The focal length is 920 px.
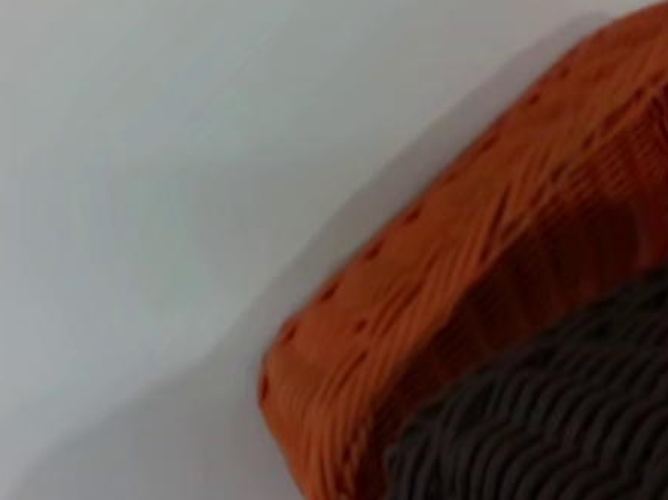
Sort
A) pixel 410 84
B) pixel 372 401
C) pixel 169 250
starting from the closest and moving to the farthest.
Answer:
1. pixel 372 401
2. pixel 169 250
3. pixel 410 84

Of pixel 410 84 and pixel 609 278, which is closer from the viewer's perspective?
pixel 410 84

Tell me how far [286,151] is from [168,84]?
5.2 centimetres

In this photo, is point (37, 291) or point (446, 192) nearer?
point (37, 291)

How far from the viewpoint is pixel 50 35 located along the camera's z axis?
10.59 inches

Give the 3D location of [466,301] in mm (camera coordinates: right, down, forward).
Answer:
(56, 22, 387)

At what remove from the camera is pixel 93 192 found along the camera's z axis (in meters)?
0.288

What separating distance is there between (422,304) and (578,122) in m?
0.080

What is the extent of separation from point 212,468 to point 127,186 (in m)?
0.114

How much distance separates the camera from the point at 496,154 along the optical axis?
338 mm

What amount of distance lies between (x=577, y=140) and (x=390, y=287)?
75mm

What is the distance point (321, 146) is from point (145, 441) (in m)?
0.122

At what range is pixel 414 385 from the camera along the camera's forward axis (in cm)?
38.2

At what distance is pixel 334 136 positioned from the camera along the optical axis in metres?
0.338

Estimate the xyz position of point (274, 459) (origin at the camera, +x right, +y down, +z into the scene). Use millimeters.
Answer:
(-23, 82, 357)

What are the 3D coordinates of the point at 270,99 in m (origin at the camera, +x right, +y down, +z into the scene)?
(-0.022, -0.052, 0.318)

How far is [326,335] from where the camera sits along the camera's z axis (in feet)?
0.974

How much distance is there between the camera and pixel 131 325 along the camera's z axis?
0.308m

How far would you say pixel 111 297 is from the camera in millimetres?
301

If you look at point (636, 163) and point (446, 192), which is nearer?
point (446, 192)

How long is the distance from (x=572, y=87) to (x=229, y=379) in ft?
0.546

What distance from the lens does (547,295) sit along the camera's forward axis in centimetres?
41.9

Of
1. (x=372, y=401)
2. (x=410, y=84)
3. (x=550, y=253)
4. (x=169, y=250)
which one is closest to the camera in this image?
(x=372, y=401)
